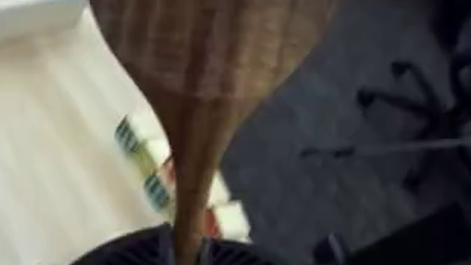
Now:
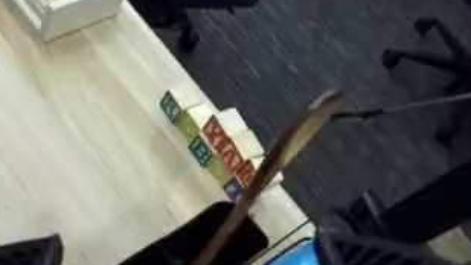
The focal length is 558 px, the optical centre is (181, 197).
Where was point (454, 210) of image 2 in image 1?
[421, 260]
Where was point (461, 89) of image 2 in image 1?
[432, 135]
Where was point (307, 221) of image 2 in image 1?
out of view
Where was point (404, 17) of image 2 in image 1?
[381, 58]
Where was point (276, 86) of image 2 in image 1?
[249, 115]
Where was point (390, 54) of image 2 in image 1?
[365, 93]
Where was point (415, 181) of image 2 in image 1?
[381, 225]
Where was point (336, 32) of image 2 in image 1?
[313, 67]
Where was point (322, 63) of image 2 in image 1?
[297, 96]
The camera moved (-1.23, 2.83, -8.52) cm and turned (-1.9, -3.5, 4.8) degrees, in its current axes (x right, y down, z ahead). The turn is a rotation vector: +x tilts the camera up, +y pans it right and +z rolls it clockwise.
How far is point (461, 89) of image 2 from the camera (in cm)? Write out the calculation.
Match in image 1: (432, 135)
Lens distortion: small
Corrected for the turn = (432, 135) rotated by (1.9, 3.5, -4.8) degrees = (468, 91)
Shift in x = 468 - 461 = 7 px, too small to triangulate
Depth by eye: about 244.8 cm
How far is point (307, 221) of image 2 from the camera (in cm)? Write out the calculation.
Match in image 1: out of view, so can't triangulate
Depth by eye: about 64.8 cm
